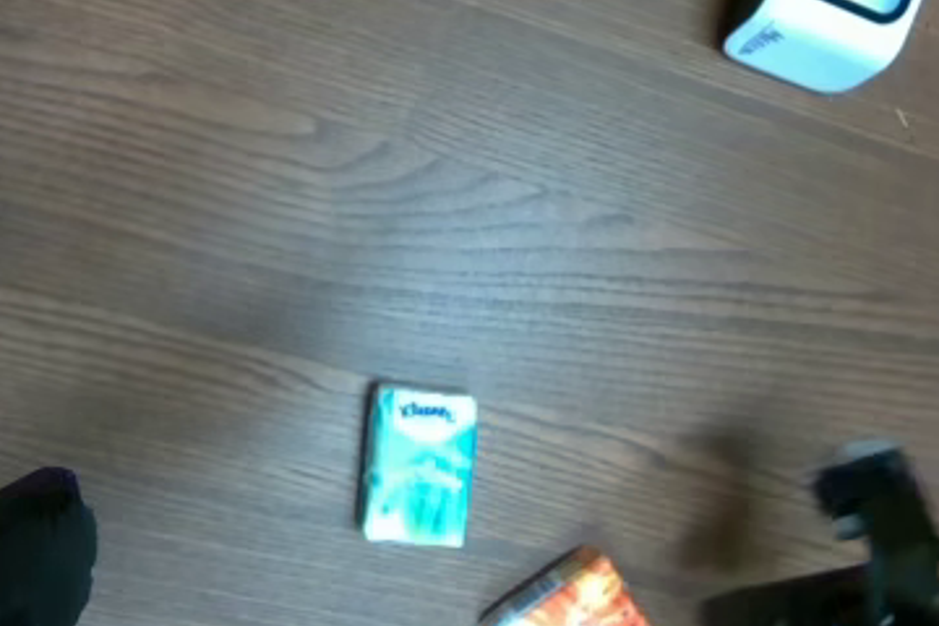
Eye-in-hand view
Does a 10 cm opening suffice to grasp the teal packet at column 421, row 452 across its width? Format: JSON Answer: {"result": true}
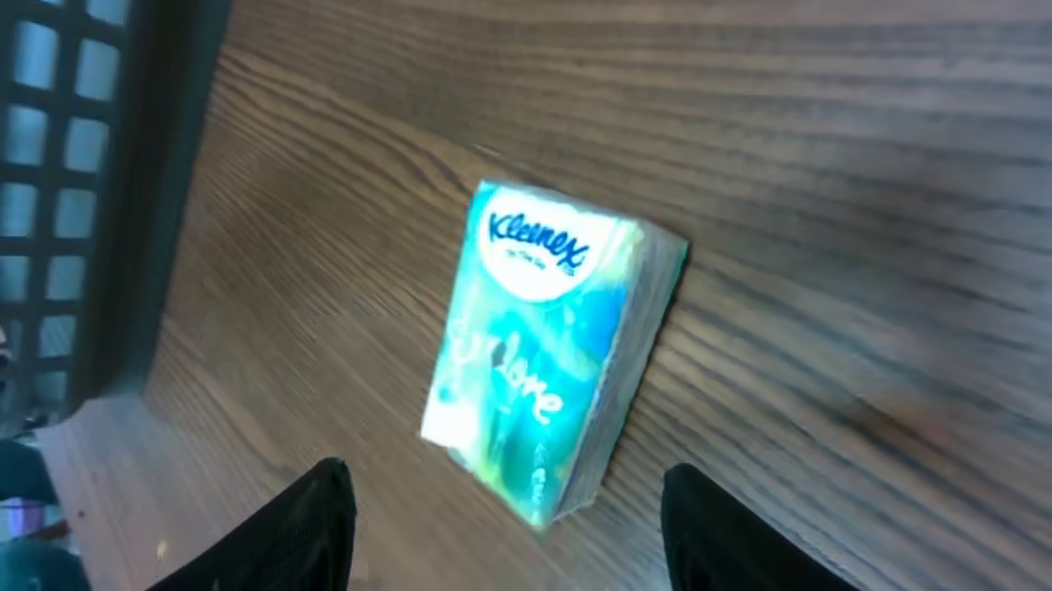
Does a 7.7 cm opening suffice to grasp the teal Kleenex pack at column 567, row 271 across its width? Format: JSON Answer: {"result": true}
